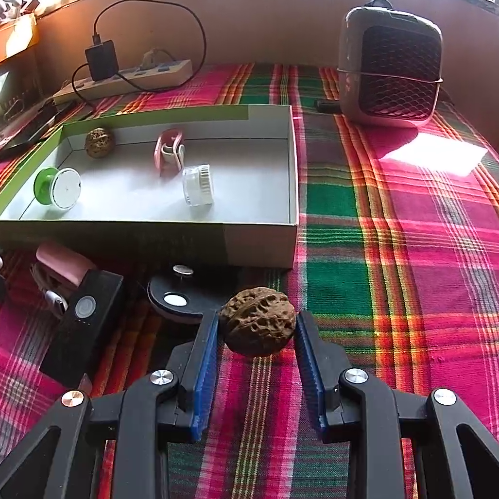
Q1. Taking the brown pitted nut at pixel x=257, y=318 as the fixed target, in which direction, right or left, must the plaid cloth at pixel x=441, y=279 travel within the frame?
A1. left

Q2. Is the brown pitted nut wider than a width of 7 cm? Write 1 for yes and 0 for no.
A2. 0

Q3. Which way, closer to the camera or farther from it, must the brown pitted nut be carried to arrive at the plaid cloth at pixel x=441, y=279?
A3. farther

